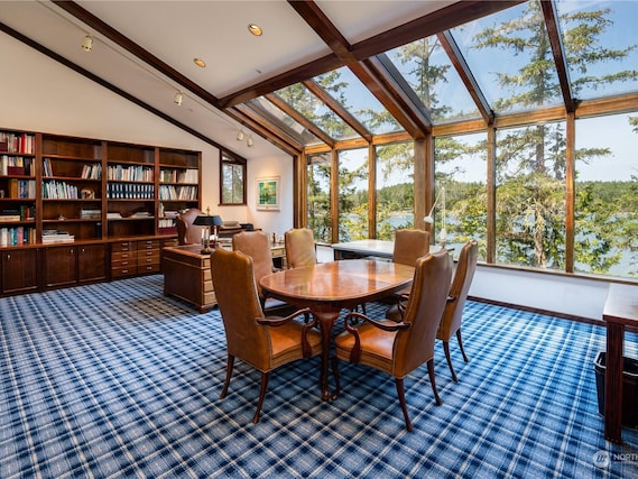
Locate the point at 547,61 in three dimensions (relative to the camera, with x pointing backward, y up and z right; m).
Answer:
(-3.60, 1.77, 2.27)

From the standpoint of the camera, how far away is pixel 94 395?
8.21ft

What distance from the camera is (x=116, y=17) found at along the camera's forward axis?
432cm

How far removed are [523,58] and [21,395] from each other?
519cm

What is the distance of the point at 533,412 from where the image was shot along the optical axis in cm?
232

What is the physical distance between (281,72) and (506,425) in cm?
442

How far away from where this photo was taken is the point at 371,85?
13.9 ft

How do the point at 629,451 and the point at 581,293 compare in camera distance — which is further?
the point at 581,293

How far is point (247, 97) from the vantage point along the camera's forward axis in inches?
210

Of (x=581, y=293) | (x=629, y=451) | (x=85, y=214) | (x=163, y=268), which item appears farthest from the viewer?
(x=85, y=214)

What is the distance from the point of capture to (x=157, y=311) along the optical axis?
4377 millimetres

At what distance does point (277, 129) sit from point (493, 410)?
5583 mm

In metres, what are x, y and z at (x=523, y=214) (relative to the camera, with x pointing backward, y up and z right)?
(-4.43, 0.30, 2.49)

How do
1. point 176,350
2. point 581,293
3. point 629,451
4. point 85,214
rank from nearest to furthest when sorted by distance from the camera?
point 629,451 < point 176,350 < point 581,293 < point 85,214

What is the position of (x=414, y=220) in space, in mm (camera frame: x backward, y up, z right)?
(-5378, 284, 1414)

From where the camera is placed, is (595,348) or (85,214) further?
(85,214)

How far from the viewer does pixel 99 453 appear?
1928mm

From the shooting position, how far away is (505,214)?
4578 millimetres

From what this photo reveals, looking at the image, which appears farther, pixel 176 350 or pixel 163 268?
pixel 163 268

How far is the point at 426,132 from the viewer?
16.8 ft

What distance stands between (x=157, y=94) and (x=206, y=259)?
3.58 metres

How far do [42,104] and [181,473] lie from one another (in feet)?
20.2

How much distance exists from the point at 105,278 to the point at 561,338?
6254 mm
